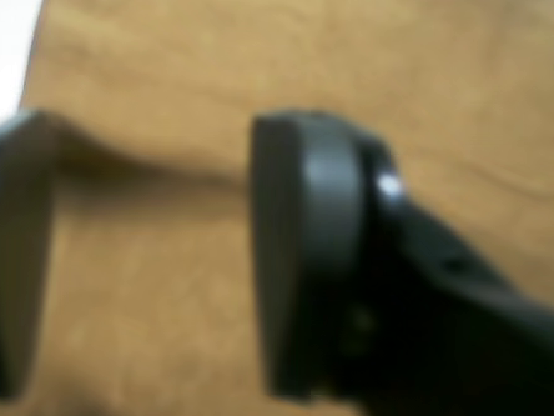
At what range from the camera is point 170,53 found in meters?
0.23

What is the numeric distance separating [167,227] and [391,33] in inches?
4.70

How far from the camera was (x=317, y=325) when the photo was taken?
0.311 feet

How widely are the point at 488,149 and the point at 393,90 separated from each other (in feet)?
0.14

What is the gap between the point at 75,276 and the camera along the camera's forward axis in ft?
0.63

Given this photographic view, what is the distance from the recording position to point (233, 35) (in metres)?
0.24

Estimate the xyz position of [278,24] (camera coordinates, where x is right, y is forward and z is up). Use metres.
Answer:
(0.000, 0.249, 0.066)

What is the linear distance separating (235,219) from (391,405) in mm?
129

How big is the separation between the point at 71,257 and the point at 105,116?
48mm

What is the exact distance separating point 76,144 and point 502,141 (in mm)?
158

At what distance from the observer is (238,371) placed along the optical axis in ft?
0.65

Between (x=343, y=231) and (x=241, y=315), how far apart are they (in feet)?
0.40

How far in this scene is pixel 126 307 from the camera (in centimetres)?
19.4

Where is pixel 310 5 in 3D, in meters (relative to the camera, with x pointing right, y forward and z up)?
(0.011, 0.256, 0.075)

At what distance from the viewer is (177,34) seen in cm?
23.2

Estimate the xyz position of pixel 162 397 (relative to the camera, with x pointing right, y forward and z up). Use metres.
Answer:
(-0.032, 0.188, -0.053)

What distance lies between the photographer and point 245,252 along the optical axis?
21.5 cm

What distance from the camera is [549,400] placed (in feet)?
0.22
